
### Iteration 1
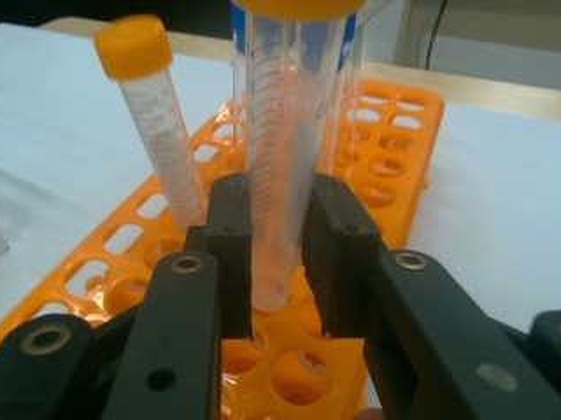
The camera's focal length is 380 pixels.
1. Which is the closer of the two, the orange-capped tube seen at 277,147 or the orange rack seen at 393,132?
orange-capped tube
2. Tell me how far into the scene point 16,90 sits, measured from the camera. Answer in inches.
14.5
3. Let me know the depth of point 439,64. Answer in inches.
57.9
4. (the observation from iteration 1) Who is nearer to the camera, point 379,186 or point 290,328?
point 290,328
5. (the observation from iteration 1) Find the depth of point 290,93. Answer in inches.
2.5

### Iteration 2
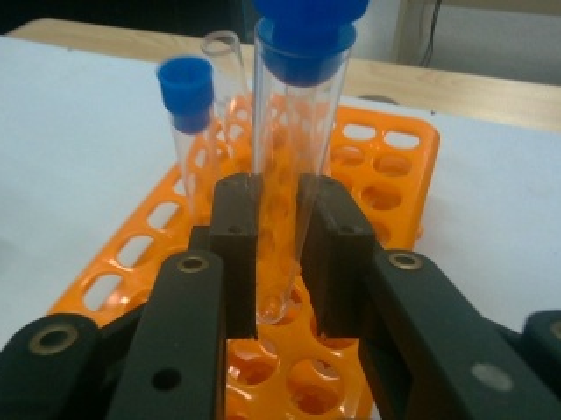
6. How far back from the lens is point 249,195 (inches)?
3.5
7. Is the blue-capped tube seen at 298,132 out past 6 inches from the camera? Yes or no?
No.
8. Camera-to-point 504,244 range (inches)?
8.5
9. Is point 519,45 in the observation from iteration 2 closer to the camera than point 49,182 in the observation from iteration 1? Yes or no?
No.
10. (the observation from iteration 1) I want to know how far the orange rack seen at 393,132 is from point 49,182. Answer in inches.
9.2

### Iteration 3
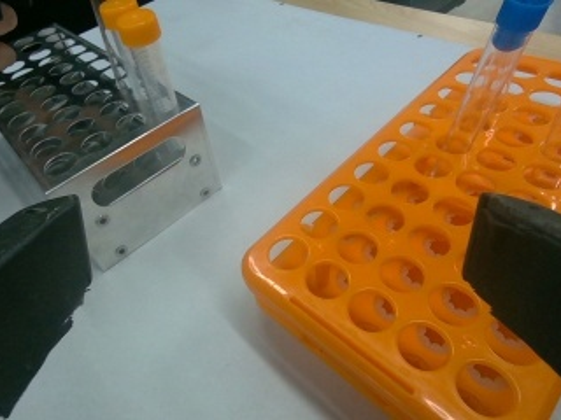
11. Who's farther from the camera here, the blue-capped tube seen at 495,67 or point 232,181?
point 232,181
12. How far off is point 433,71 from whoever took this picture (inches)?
14.1

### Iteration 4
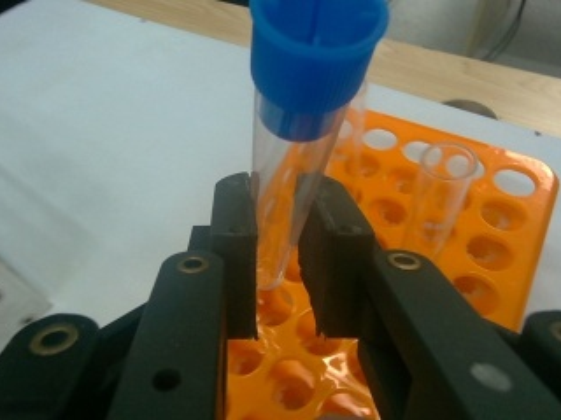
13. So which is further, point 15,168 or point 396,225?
point 15,168
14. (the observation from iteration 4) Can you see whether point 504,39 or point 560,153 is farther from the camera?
point 504,39
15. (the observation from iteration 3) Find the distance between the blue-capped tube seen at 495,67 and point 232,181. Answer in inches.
7.0

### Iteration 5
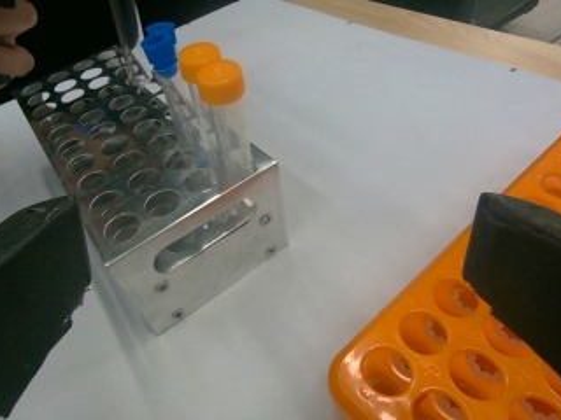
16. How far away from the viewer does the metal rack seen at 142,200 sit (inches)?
7.7
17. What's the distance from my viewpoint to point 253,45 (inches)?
18.3
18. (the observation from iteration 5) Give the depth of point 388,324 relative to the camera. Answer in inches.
6.4
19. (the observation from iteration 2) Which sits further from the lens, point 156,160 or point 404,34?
point 404,34
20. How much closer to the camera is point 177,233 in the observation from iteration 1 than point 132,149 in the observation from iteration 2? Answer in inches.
5.2
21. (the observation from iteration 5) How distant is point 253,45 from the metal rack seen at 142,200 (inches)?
13.2
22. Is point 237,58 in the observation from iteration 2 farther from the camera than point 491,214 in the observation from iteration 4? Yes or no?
No.
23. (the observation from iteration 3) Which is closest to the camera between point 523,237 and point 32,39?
point 523,237
